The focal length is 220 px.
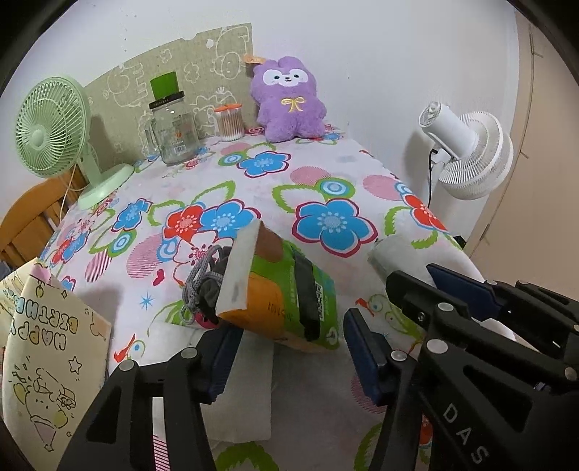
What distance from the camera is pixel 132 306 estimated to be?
0.162 metres

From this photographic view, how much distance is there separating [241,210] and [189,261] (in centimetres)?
8.2

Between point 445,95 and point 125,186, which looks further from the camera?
point 445,95

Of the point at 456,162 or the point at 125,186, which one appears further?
the point at 456,162

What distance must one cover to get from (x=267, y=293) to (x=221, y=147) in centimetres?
39.9

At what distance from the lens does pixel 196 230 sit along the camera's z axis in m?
0.224

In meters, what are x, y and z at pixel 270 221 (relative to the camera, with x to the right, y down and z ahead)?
(-0.021, -0.032, 0.222)

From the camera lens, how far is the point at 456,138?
387 mm

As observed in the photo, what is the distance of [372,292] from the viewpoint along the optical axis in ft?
0.520

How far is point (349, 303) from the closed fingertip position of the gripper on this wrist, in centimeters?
4.8

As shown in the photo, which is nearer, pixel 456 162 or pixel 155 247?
pixel 155 247

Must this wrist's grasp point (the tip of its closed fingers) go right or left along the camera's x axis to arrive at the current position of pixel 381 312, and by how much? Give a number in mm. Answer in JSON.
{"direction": "right", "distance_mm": 65}

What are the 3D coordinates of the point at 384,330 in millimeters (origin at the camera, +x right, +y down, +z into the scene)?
(64, 53, 137)

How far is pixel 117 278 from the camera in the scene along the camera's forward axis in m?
0.185

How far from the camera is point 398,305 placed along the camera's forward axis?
4.29 inches

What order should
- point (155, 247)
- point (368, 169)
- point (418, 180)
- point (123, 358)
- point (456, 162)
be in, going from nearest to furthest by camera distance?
1. point (123, 358)
2. point (155, 247)
3. point (368, 169)
4. point (456, 162)
5. point (418, 180)

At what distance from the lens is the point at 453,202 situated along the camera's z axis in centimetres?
81.5

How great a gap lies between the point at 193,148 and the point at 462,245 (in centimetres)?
139.0

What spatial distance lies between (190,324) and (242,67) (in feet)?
1.716

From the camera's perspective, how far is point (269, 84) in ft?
1.109

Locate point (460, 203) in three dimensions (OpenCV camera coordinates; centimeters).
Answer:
(80.7, -23.8, 82.1)

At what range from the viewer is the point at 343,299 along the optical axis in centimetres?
15.8

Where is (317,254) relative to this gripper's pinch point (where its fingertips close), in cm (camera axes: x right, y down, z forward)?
(2.2, -3.3, 5.8)

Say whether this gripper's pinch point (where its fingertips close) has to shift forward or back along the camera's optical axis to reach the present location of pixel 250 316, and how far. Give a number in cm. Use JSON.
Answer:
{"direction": "back", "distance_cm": 4.7}

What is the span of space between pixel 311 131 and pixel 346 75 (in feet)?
0.790

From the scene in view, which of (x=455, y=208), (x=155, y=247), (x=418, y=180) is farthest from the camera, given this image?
(x=455, y=208)

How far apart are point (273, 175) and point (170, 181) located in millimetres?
179
